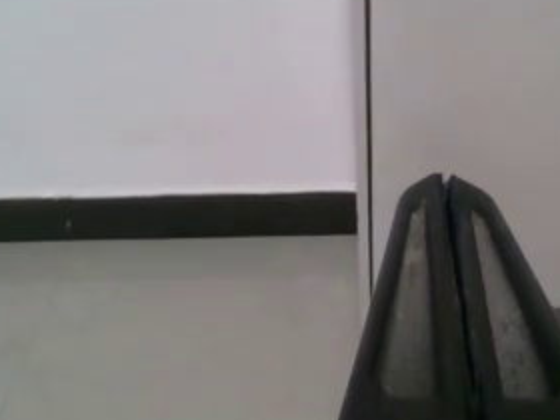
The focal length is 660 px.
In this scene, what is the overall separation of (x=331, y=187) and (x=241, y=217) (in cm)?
10.9

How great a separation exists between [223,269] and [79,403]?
0.195 m

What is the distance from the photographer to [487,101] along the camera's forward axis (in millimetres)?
387

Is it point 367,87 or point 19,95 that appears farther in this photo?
point 19,95

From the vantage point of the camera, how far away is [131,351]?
0.667 metres

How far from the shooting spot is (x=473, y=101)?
38.8 cm

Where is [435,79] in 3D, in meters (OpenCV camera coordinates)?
(0.093, -0.079, 0.380)

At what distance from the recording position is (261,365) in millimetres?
638

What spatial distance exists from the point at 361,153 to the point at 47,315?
43.7 cm

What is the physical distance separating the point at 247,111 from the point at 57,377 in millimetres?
316

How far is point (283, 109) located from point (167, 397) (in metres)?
0.300

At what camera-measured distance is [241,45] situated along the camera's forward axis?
61.8 cm

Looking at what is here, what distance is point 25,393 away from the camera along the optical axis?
64.8cm

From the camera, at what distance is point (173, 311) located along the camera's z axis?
0.697 m

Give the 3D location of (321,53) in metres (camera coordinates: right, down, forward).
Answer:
(0.039, -0.149, 0.614)

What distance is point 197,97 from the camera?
0.657 metres

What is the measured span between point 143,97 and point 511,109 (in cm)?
39.1

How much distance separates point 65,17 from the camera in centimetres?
62.1

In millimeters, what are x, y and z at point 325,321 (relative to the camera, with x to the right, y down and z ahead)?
(46, 114, 664)

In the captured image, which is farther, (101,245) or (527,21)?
(101,245)

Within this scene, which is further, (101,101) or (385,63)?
(101,101)
